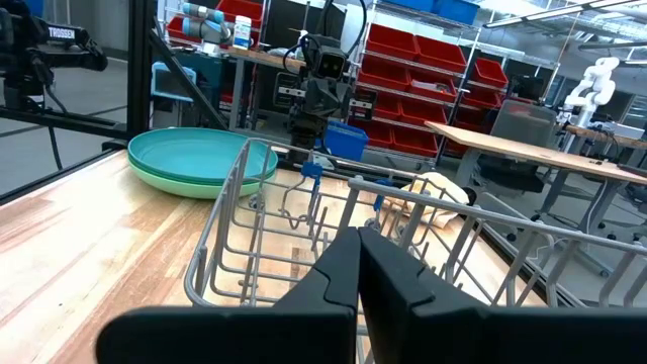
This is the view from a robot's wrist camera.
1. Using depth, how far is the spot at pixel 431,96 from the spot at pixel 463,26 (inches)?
Approximately 29.8 in.
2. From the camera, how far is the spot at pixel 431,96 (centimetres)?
Approximately 358.4 cm.
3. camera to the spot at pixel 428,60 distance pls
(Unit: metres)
Approximately 3.451 m.
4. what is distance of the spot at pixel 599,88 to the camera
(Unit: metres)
Approximately 2.744 m.
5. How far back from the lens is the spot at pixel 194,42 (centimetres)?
Approximately 248.6 cm.
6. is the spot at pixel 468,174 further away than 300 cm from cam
No.
